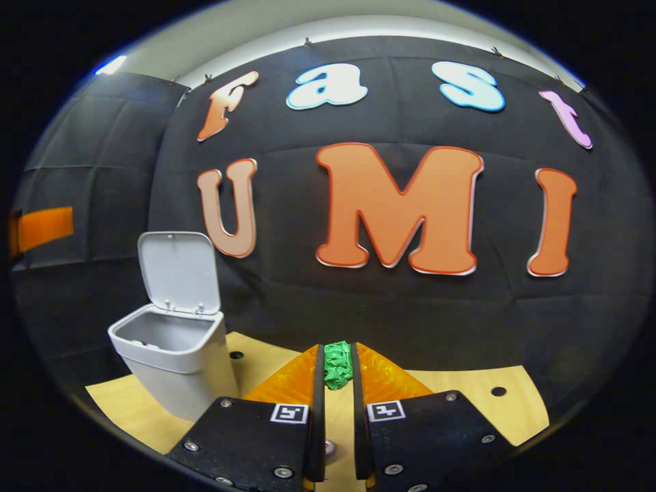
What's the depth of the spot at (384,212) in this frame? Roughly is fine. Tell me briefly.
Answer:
It's roughly 43 cm from the lens.
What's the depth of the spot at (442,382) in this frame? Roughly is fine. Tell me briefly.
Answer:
It's roughly 46 cm from the lens.
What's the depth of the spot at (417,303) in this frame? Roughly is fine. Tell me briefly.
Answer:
It's roughly 46 cm from the lens.
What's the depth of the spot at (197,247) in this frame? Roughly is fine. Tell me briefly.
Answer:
It's roughly 38 cm from the lens.
